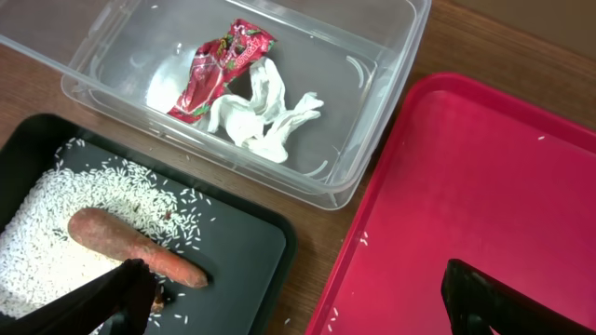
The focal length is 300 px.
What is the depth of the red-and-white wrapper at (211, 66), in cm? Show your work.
Physical size: about 4.0 cm
Edges: (196, 52), (228, 83)
Size in pixels = sqrt((228 - 196)^2 + (83 - 52)^2) = 45 px
Distance = focal length * physical size / size in pixels = 300 * 4.0 / 45 = 26.7 cm
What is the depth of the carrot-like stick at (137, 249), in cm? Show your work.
Physical size: about 12.7 cm
Edges: (72, 217), (207, 284)
Size in pixels = sqrt((207 - 72)^2 + (284 - 217)^2) = 151 px
Distance = focal length * physical size / size in pixels = 300 * 12.7 / 151 = 25.2 cm
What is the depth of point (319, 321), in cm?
27.1
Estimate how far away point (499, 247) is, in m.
0.292
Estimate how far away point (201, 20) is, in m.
0.338
